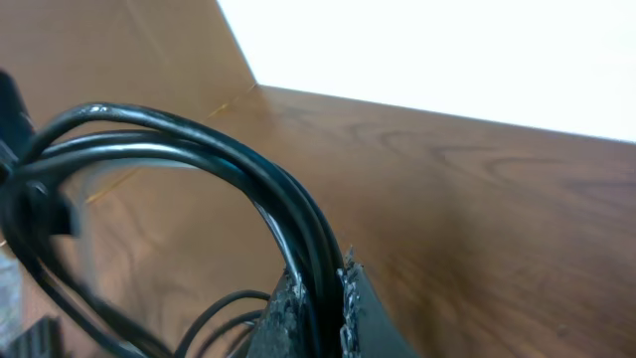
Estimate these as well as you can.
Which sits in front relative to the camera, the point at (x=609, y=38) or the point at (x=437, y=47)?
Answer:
point at (x=609, y=38)
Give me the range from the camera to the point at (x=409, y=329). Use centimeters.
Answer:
35.5
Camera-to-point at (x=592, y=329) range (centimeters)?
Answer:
29.9
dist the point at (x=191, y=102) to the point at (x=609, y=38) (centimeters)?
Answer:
94.0
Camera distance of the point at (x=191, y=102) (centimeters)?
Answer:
97.6
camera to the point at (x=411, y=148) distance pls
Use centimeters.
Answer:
57.6
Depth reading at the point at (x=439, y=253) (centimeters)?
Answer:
41.0
